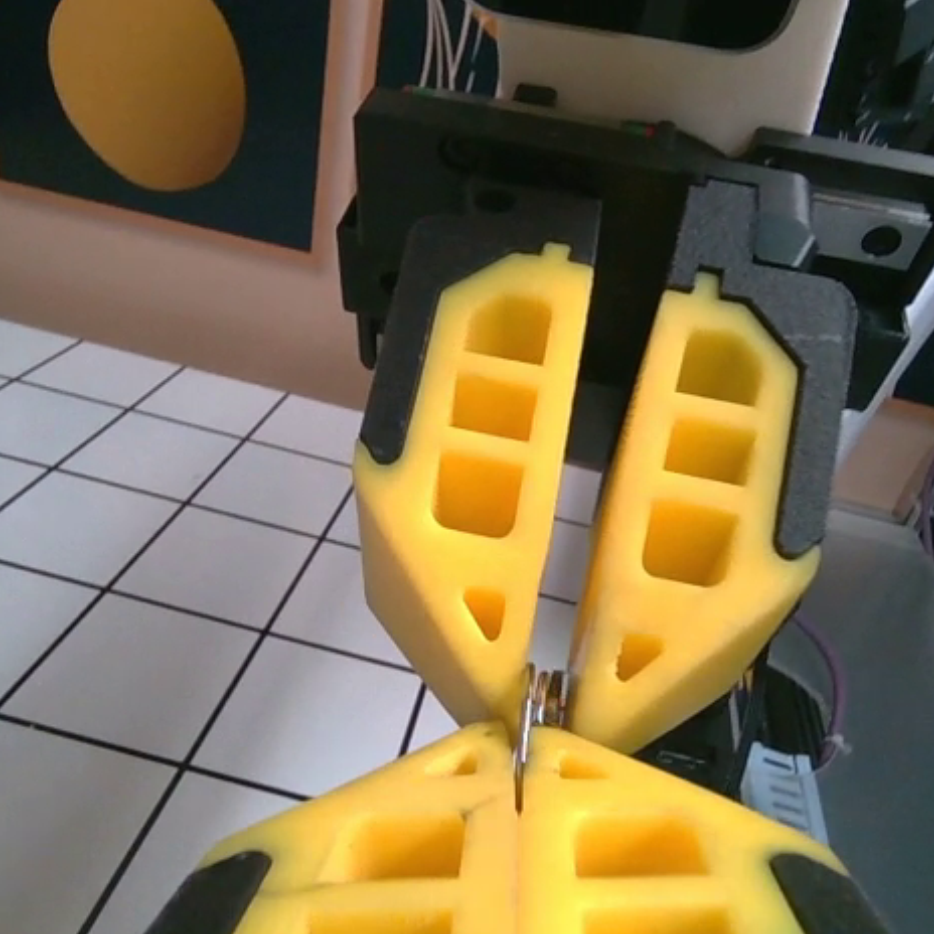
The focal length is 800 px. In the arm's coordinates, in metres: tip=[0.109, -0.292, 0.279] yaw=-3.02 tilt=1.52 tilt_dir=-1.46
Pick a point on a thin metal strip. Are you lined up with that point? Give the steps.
Thin metal strip: at (528, 727)
Going straight down, the gripper lands at: (513, 767)
Error right in the picture ≈ 0.000 m
Error up in the picture ≈ -0.003 m
Picture right, in the arm's axes = (cos(yaw), sin(yaw)) = (cos(-3.02), sin(-3.02)) = (-0.993, -0.121)
Picture up, in the arm's axes = (-sin(yaw), cos(yaw)) = (0.121, -0.993)
Move = error right × picture right + error up × picture up = 0.000 × (-0.993, -0.121) + (-0.003) × (0.121, -0.993) = (0.000, 0.003) m
New position = tip + move = (0.109, -0.292) + (0.000, 0.003) = (0.109, -0.289) m
Distance to move = √(0.000² + 0.003²) = 0.003 m
Lined up (within 0.02 m)? 0.003 < 0.02, so yes
